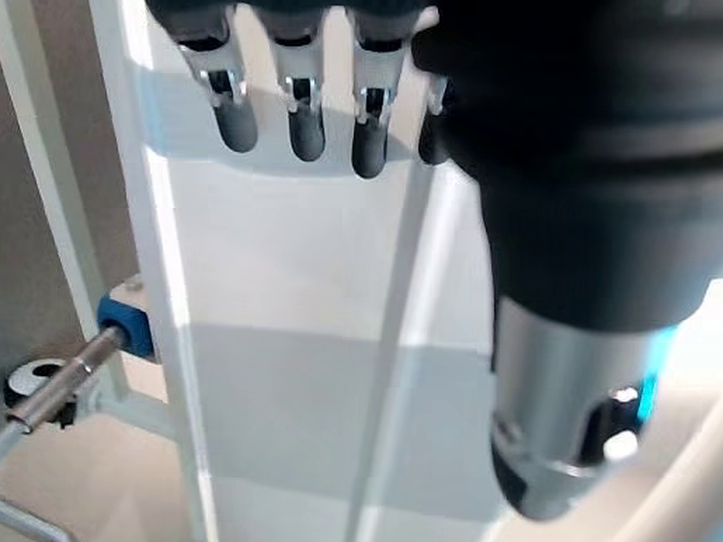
Out of point column 638, row 75 and point column 520, row 416, the one further from the camera is point column 520, row 416.
The distance between the lens and point column 532, row 301 is 0.065 m.
Point column 480, row 177 sits 0.062 m from the camera.
The estimated depth of point column 195, row 14 from the camera is 0.092 m.
The estimated depth of point column 430, row 115 from the camera is 0.163 m.
The range from the camera to point column 107, row 318 is 0.374 m.
The direct distance between point column 638, row 75 and point column 532, row 301 works out to 0.031 m.
